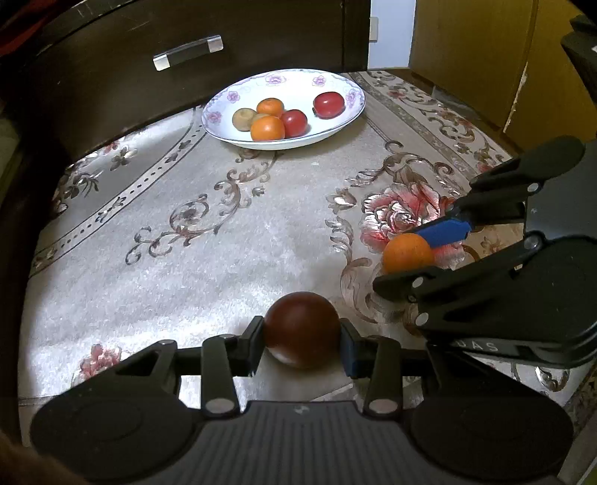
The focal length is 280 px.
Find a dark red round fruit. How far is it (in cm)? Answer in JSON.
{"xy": [302, 328], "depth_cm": 12.3}
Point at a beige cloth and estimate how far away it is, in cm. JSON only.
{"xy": [224, 231], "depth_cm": 21.5}
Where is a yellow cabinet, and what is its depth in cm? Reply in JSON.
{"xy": [485, 56], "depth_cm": 46.3}
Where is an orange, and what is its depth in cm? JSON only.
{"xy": [407, 252], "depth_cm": 15.8}
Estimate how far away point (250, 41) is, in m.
0.280
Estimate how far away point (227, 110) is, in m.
0.291
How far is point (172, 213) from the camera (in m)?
0.230
